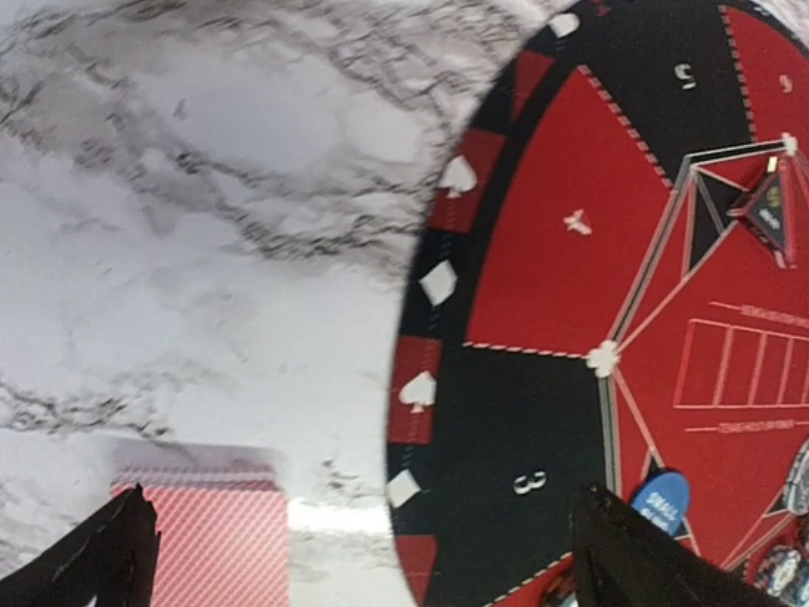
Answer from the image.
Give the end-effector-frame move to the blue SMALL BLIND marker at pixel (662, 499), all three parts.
16 centimeters right, 11 centimeters down, 8 centimeters forward.
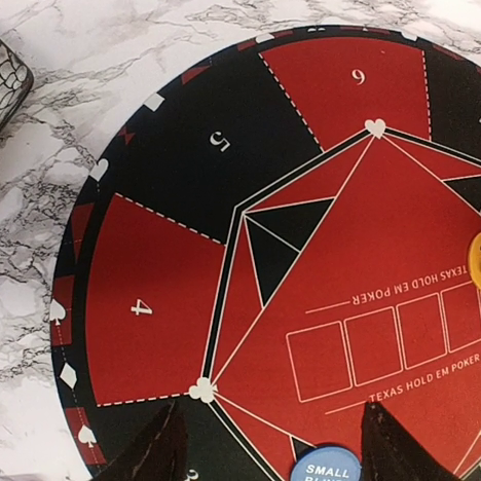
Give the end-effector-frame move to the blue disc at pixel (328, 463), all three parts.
4 centimeters right, 13 centimeters down, 5 centimeters forward.
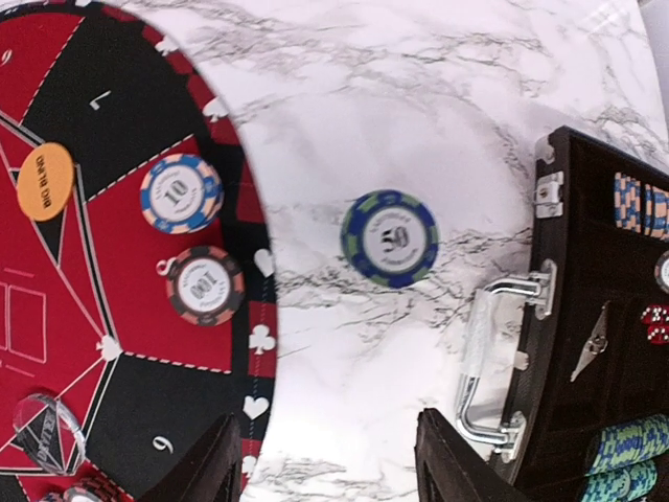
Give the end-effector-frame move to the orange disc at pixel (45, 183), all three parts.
18 centimeters left, 5 centimeters up, 12 centimeters forward.
